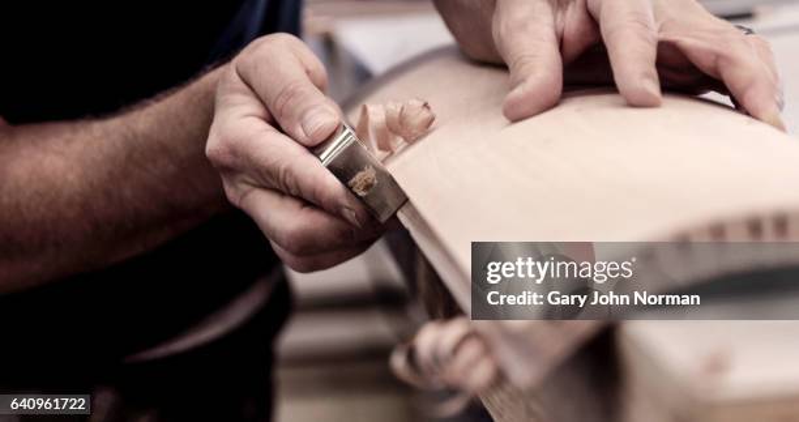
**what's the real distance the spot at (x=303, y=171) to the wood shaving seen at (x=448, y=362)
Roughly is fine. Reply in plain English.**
The real-world distance between the spot at (x=303, y=171) and the wood shaving seen at (x=448, y=362) is approximately 6 inches.

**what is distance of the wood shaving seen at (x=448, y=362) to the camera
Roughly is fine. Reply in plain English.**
The range from the camera to the wood shaving seen at (x=448, y=362) is 21 inches.

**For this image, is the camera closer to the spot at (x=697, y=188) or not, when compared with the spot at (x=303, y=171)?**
yes

